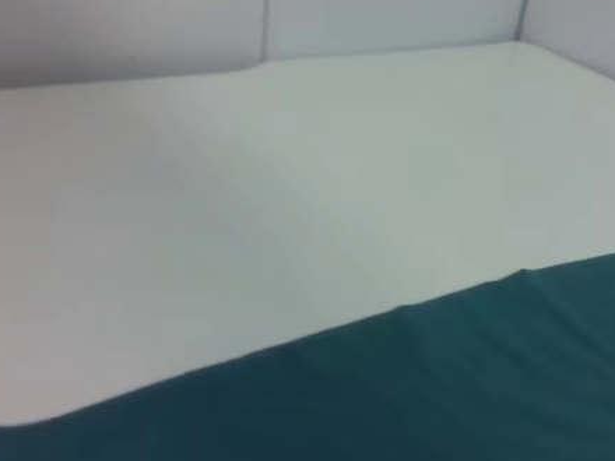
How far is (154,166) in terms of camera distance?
679 millimetres

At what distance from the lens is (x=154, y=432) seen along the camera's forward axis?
415 millimetres

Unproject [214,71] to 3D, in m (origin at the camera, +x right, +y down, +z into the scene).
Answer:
(-0.096, -0.165, 0.896)

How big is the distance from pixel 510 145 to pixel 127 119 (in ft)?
1.15

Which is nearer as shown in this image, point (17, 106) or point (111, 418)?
point (111, 418)

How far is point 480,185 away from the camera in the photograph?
2.346 ft

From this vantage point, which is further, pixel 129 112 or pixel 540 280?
pixel 129 112

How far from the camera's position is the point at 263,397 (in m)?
0.45

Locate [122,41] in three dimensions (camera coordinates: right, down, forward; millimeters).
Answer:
(-178, -182, 833)

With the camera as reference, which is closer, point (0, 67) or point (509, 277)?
point (509, 277)

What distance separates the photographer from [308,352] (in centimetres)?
48.5

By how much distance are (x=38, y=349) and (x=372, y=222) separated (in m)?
0.27

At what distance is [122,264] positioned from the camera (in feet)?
1.79

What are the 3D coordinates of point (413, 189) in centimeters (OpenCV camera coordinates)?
(8.6, -3.4, 69.5)

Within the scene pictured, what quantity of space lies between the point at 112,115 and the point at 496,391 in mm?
442

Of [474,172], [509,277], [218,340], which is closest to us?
[218,340]

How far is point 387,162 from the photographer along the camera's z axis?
2.412ft

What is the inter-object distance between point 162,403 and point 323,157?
346 mm

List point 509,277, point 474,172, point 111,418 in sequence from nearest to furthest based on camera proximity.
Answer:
point 111,418, point 509,277, point 474,172

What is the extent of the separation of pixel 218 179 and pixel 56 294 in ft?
0.64

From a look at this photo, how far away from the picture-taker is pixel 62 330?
479mm

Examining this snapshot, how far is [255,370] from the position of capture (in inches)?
18.32

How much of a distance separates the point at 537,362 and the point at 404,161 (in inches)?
11.15
